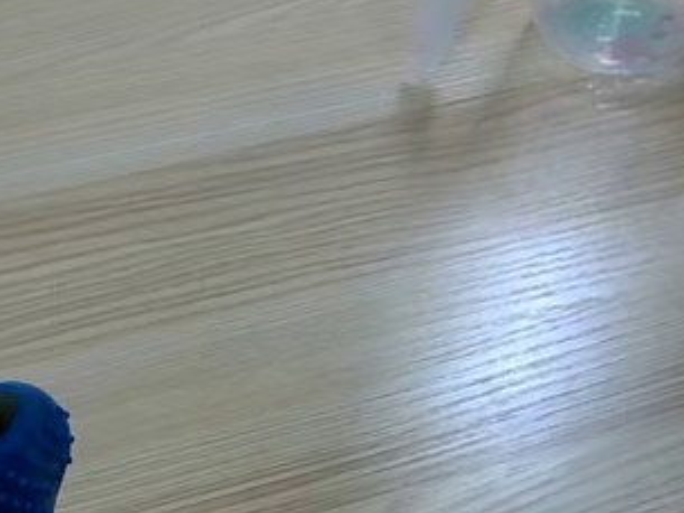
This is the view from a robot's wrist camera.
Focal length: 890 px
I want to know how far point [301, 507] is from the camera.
Around 26.6 centimetres.
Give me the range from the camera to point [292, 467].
The depth is 27.5 centimetres.
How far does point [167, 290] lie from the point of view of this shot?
32.3 centimetres from the camera.
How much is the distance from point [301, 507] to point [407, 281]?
Roughly 9.4 centimetres in a straight line.
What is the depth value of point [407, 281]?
Estimated at 31.9 centimetres.
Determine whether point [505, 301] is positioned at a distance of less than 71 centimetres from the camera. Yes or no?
Yes.
